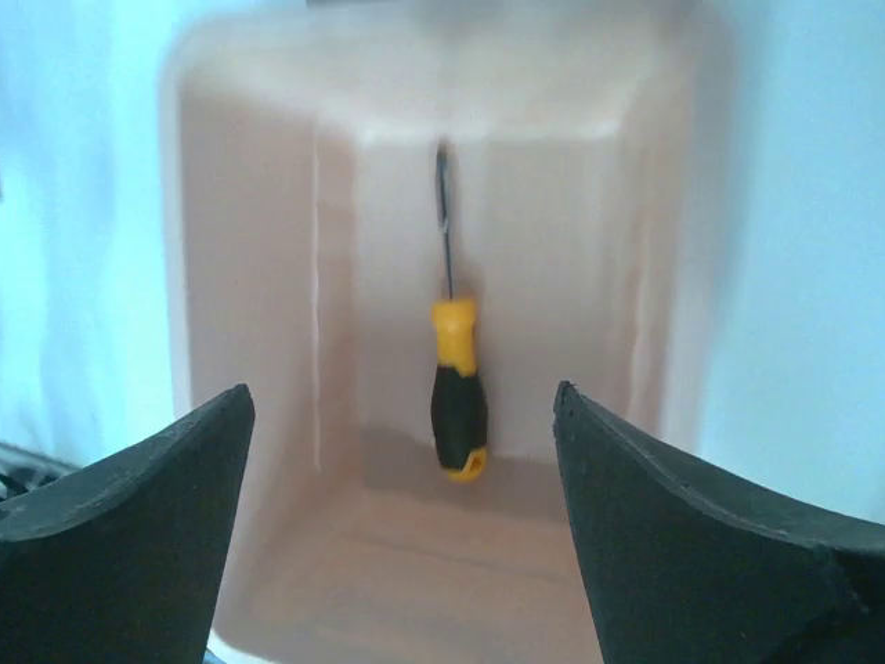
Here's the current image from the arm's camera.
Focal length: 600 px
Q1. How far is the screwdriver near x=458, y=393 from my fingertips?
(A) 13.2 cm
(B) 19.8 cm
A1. B

